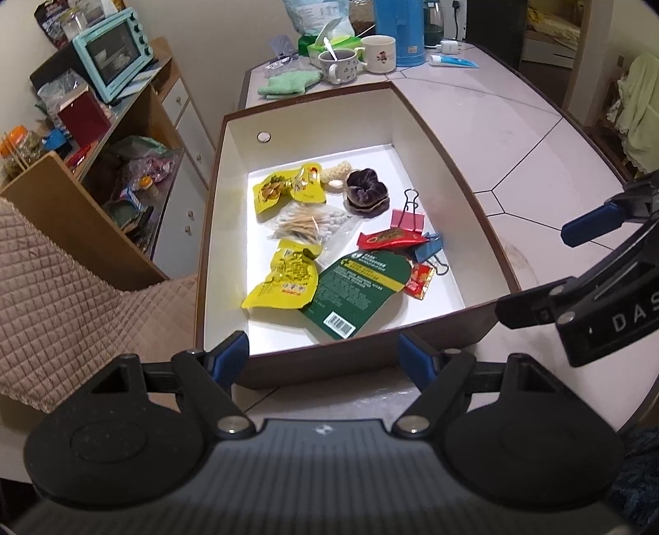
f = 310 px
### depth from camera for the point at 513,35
The point at 513,35 sits about 784 millimeters away.

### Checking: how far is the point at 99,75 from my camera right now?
Roughly 653 millimeters from the viewpoint.

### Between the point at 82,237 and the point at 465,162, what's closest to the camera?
the point at 465,162

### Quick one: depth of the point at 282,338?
Maybe 322 millimeters.

